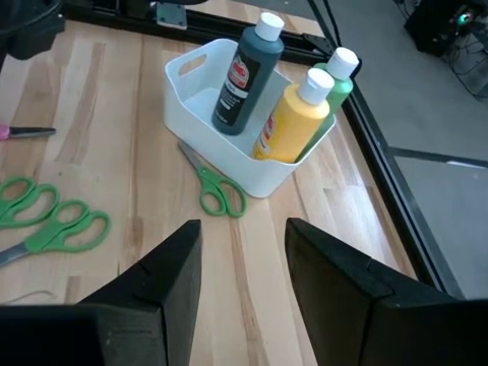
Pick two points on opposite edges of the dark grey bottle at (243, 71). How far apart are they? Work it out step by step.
Real size ≈ 4.5 cm
Endpoints: (231, 65), (265, 82)
Size in pixels = √((265 − 231)² + (82 − 65)²) = 38 px
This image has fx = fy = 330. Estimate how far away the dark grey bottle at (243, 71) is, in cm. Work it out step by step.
Distance from the camera = focal length × real size / size in pixels = 330 × 4.5 / 38 = 39.1 cm
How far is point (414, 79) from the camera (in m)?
2.698
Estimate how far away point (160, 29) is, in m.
0.545
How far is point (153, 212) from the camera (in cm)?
36.4
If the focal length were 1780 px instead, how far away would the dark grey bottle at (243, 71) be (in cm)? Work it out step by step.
Distance from the camera = focal length × real size / size in pixels = 1780 × 4.5 / 38 = 210.8 cm
